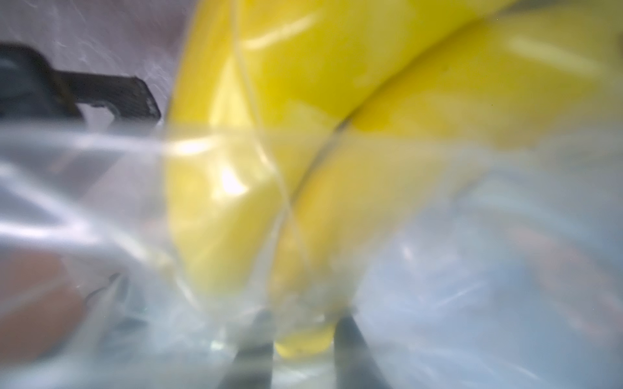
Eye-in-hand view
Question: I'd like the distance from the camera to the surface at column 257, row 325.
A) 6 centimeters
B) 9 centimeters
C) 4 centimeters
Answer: B

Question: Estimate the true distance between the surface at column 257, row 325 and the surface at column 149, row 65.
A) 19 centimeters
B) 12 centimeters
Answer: A

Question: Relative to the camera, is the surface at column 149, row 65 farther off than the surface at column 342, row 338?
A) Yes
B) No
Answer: A

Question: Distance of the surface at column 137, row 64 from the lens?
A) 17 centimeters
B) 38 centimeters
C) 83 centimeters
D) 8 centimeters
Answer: A

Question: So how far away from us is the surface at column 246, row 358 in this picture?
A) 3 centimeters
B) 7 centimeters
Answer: B

